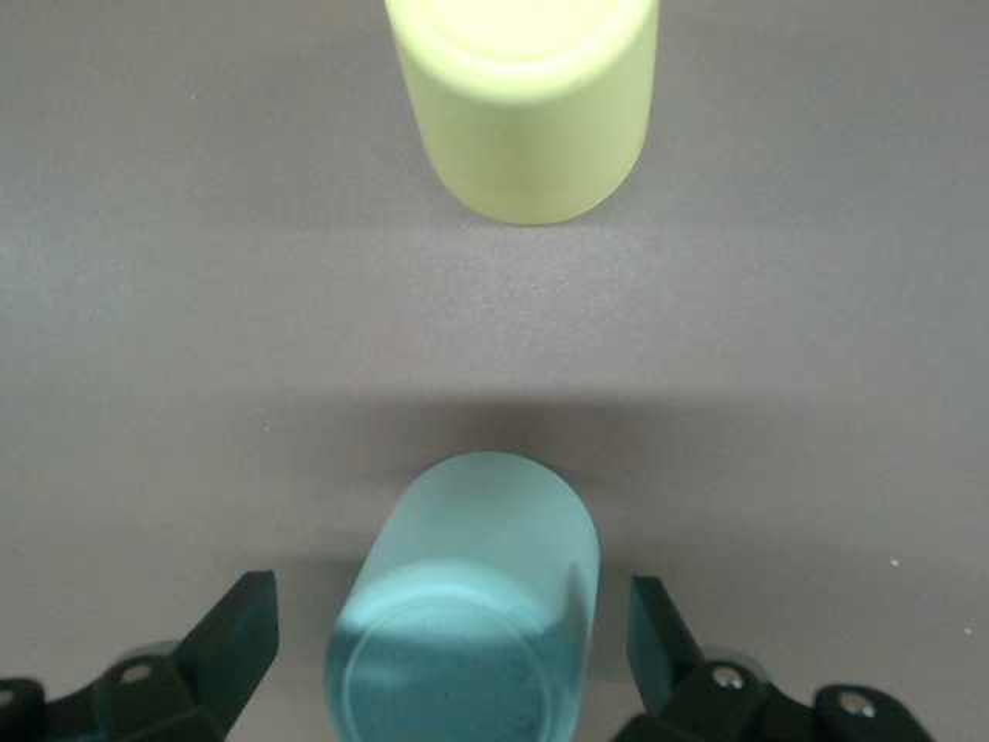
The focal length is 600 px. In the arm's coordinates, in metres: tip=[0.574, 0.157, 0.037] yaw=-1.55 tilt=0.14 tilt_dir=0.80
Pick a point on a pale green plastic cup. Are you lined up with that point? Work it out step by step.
Pale green plastic cup: at (464, 595)
Spot straight below the gripper: (459, 591)
Gap right in the image ≈ 0.007 m
Gap up in the image ≈ 0.014 m
Image right, in the arm's axes = (cos(yaw), sin(yaw)) = (cos(-1.55), sin(-1.55)) = (0.021, -1.000)
Image up, in the arm's axes = (-sin(yaw), cos(yaw)) = (1.000, 0.021)
Move = gap right × image right + gap up × image up = 0.007 × (0.021, -1.000) + 0.014 × (1.000, 0.021) = (0.014, -0.007) m
Target = tip + move = (0.574, 0.157) + (0.014, -0.007) = (0.588, 0.150) m
Distance to move = √(0.014² + (-0.007)²) = 0.016 m
Lined up (within 0.02 m)? 0.016 < 0.02, so yes
